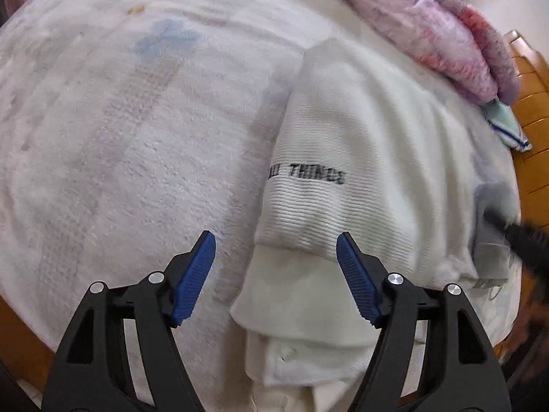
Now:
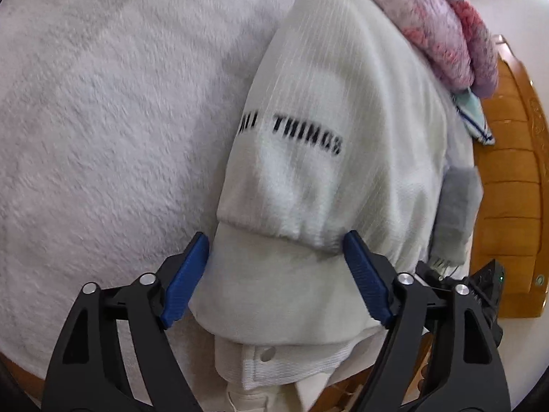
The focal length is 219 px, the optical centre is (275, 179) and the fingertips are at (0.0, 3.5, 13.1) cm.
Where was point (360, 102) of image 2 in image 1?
[357, 140]
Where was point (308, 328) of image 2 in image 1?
[325, 328]
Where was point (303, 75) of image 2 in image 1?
[307, 129]
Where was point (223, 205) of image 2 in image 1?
[256, 232]
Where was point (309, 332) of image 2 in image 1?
[325, 330]
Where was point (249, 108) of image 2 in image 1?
[274, 162]
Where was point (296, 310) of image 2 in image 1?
[313, 310]
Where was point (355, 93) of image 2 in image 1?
[352, 134]
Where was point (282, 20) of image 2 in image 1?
[295, 83]
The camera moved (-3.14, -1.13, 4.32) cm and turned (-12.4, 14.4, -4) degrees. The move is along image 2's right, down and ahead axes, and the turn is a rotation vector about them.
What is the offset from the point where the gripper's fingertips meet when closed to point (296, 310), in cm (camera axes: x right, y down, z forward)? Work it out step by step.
Same point in image 1: (313, 310)
Lens distortion: too large to triangulate
Depth ≈ 11.2 cm
Right of the camera ≈ 1.2 cm
Down from the camera ≈ 7.7 cm
Offset = (right, down, depth) − fingertips = (1.2, 7.7, 11.2) − (0.0, 3.5, 13.1) = (1.2, 4.2, -1.9) cm
Between the fingers? no
